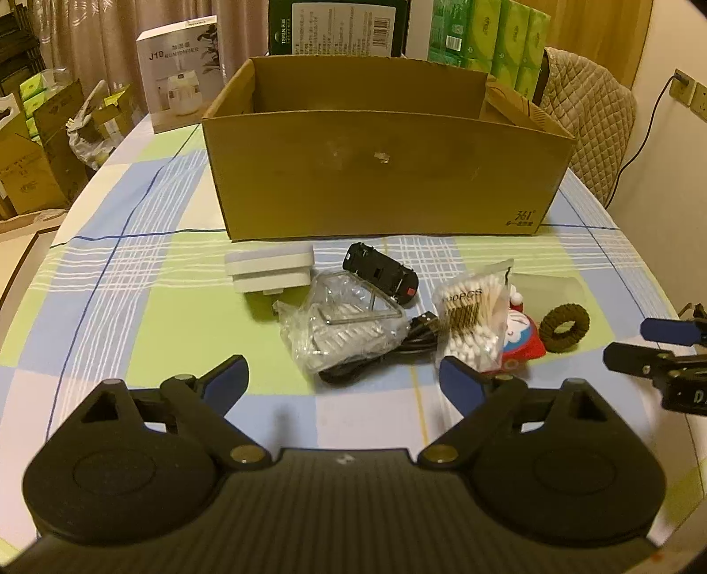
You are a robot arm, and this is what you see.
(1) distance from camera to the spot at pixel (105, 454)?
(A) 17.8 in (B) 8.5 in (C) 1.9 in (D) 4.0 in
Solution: (C)
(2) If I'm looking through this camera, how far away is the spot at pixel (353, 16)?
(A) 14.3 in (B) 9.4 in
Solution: (A)
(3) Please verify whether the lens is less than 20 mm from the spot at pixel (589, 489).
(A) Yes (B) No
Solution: (B)
